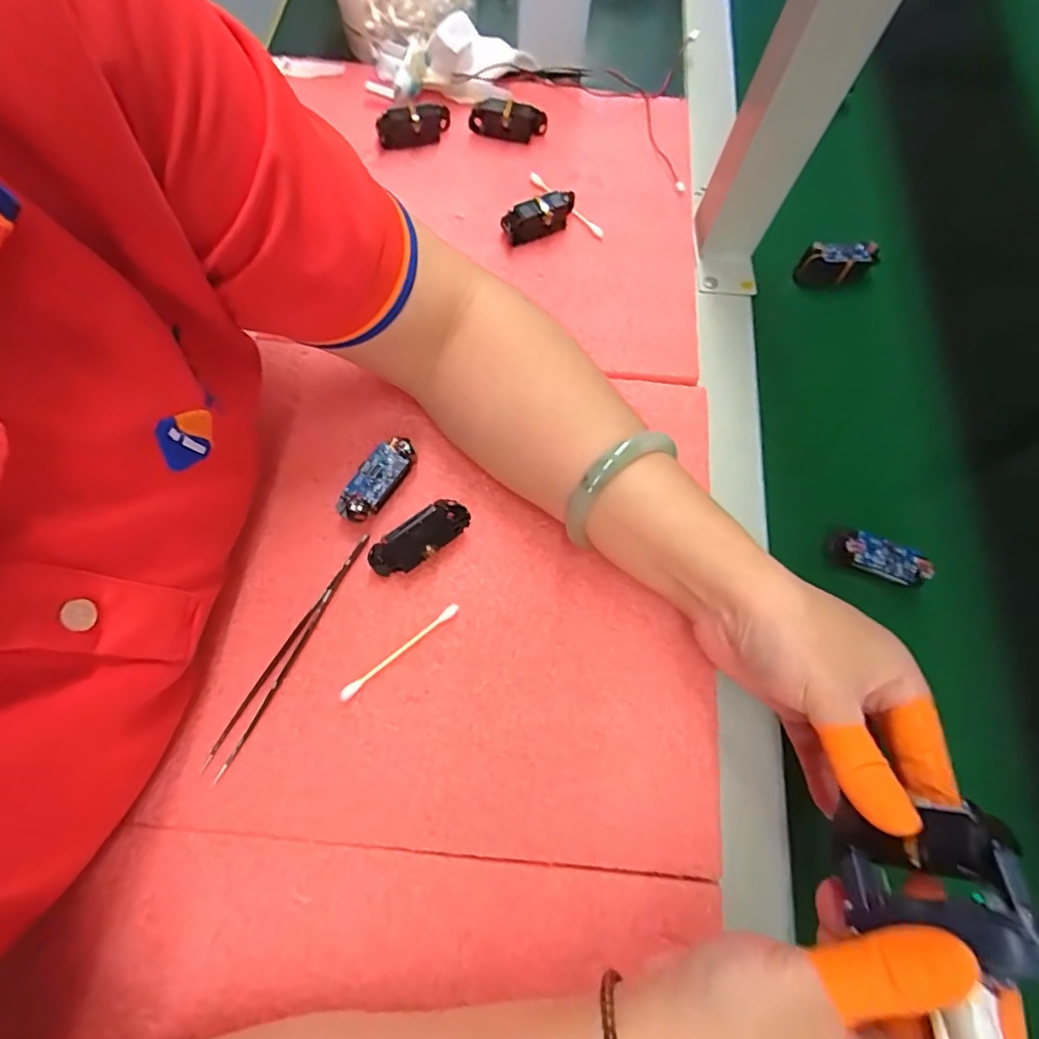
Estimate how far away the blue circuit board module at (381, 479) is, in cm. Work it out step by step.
Opposite edges: (407, 438), (346, 519)
Real size parallel to the image plane ≈ 5.7 cm
Size in the image = sqrt((407 - 346)^2 + (519 - 438)^2) = 101 px
Focal length ≈ 540 px
Distance from the camera = focal length * real size / size in the image = 540 * 5.7 / 101 = 30.5 cm
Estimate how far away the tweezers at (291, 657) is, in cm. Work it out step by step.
Opposite edges: (363, 535), (213, 759)
Real size parallel to the image plane ≈ 13.9 cm
Size in the image = sqrt((363 - 213)^2 + (759 - 535)^2) = 270 px
Distance from the camera = focal length * real size / size in the image = 540 * 13.9 / 270 = 27.8 cm
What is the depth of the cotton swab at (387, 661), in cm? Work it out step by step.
Opposite edges: (340, 699), (458, 605)
Real size parallel to the image plane ≈ 7.8 cm
Size in the image = sqrt((458 - 340)^2 + (699 - 605)^2) = 151 px
Distance from the camera = focal length * real size / size in the image = 540 * 7.8 / 151 = 27.9 cm
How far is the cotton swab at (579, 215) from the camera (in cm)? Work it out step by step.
Opposite edges: (529, 174), (603, 237)
Real size parallel to the image plane ≈ 7.0 cm
Size in the image = sqrt((603 - 529)^2 + (237 - 174)^2) = 97 px
Distance from the camera = focal length * real size / size in the image = 540 * 7.0 / 97 = 39.0 cm
